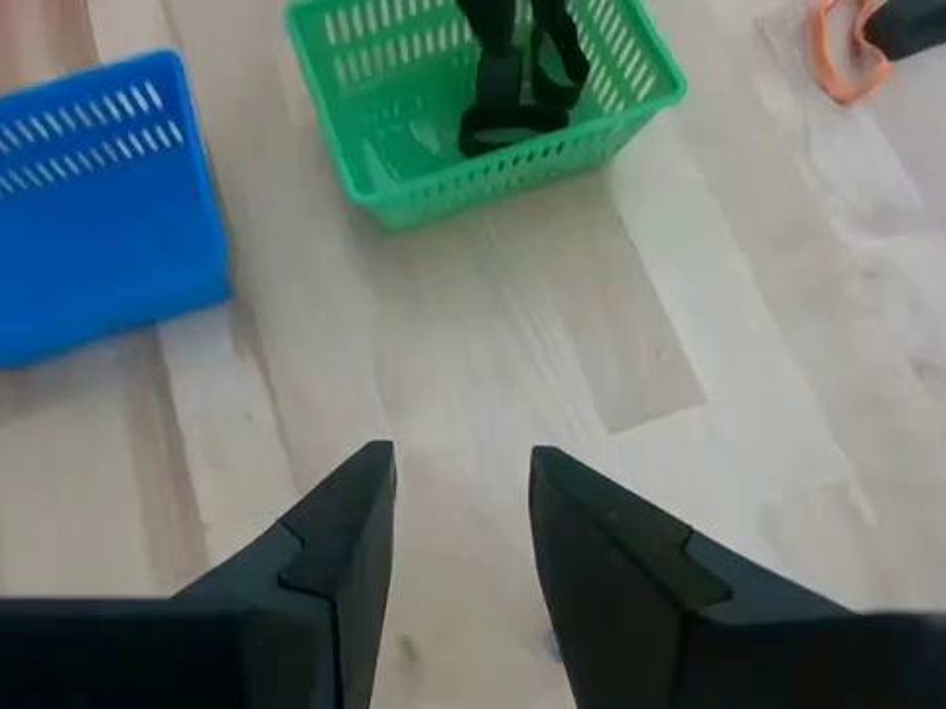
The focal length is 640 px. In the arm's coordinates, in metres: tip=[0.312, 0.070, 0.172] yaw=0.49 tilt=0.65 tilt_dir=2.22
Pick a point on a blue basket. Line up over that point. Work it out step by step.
Blue basket: pixel (42, 235)
Where the gripper would land: (476, 513)
Offset right in the image: about -0.219 m
Offset up in the image: about 0.138 m
Image right, in the arm's axes = (cos(yaw), sin(yaw)) = (cos(0.49), sin(0.49)) = (0.882, 0.471)
Image up, in the arm's axes = (-sin(yaw), cos(yaw)) = (-0.471, 0.882)
Move = offset right * image right + offset up * image up = -0.219 * (0.882, 0.471) + 0.138 * (-0.471, 0.882) = (-0.258, 0.019) m
New position = tip + move = (0.312, 0.070) + (-0.258, 0.019) = (0.054, 0.089) m
Length of the move = sqrt((-0.258)^2 + 0.019^2) = 0.259 m
Lined up already (within 0.02 m)? 0.259 >= 0.02, so no
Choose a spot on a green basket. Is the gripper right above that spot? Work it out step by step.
Green basket: pixel (389, 50)
Where the gripper would land: (476, 513)
Offset right in the image: about -0.039 m
Offset up in the image: about 0.231 m
Image right, in the arm's axes = (cos(yaw), sin(yaw)) = (cos(0.49), sin(0.49)) = (0.882, 0.471)
Image up, in the arm's axes = (-sin(yaw), cos(yaw)) = (-0.471, 0.882)
Move = offset right * image right + offset up * image up = -0.039 * (0.882, 0.471) + 0.231 * (-0.471, 0.882) = (-0.143, 0.185) m
New position = tip + move = (0.312, 0.070) + (-0.143, 0.185) = (0.169, 0.255) m
Length of the move = sqrt((-0.143)^2 + 0.185^2) = 0.234 m
Lined up (within 0.02 m)? 0.234 >= 0.02, so no
